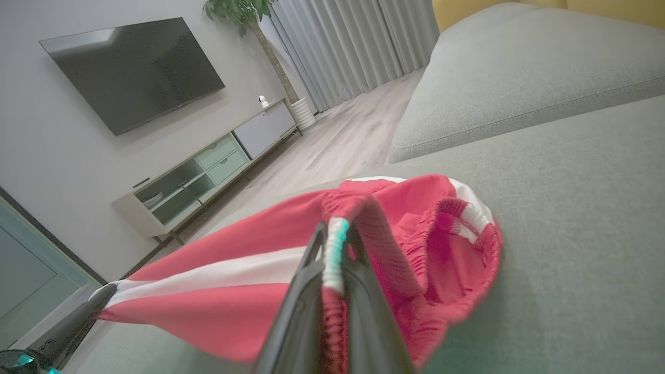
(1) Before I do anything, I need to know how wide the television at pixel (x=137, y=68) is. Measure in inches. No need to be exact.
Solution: 28 in
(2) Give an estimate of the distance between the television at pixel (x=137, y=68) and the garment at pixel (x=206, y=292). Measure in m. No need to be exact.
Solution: 2.55 m
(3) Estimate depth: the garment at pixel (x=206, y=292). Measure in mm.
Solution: 186 mm
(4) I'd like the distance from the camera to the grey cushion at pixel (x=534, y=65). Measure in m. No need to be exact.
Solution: 0.50 m
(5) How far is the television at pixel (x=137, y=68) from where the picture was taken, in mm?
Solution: 1942 mm
